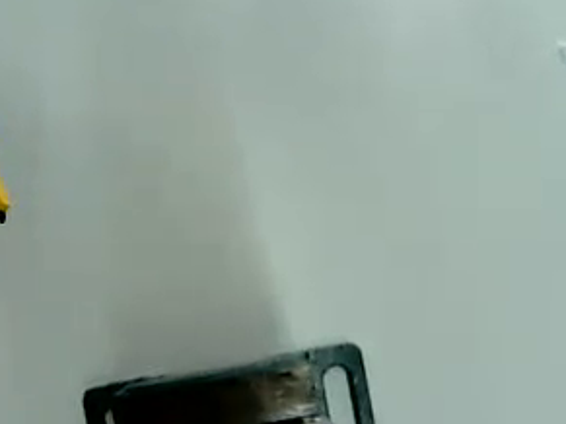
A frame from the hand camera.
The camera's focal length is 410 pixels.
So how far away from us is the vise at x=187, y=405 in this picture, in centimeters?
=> 13.7 cm
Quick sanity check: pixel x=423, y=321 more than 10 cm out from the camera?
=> yes
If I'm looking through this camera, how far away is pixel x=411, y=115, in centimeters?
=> 23.3 cm
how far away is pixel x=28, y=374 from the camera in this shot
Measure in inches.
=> 6.8 in
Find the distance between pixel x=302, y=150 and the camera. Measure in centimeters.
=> 22.1 cm
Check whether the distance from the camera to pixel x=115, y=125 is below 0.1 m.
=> no
